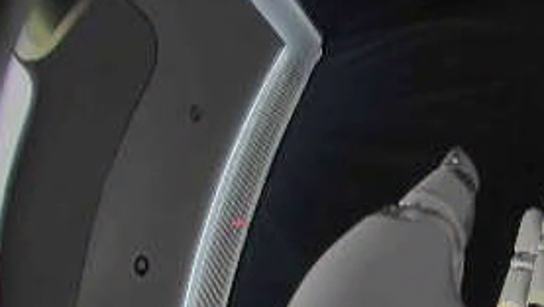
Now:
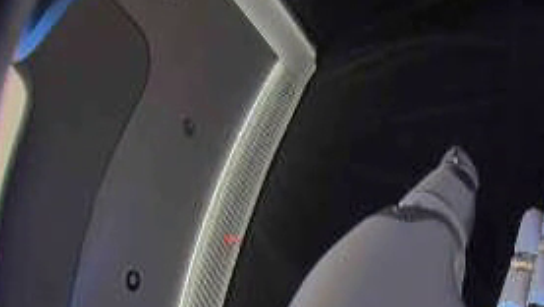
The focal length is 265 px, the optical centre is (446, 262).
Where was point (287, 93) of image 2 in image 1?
[292, 79]
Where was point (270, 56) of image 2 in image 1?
[275, 41]
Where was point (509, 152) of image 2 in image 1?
[513, 139]
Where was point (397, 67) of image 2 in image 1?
[403, 54]
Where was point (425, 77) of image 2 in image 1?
[431, 64]
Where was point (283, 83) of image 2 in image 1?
[289, 69]
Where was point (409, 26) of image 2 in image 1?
[415, 13]
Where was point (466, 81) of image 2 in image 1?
[471, 69]
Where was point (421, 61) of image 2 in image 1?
[427, 48]
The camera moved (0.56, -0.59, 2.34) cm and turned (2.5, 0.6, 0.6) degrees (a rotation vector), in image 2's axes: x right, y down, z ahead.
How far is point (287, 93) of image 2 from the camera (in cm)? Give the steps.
Same point in image 1: (292, 79)
Lens distortion: too large to triangulate
Estimated depth ≈ 131.1 cm
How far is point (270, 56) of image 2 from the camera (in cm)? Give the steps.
Same point in image 1: (275, 41)
Lens distortion: too large to triangulate
Estimated depth ≈ 119.6 cm
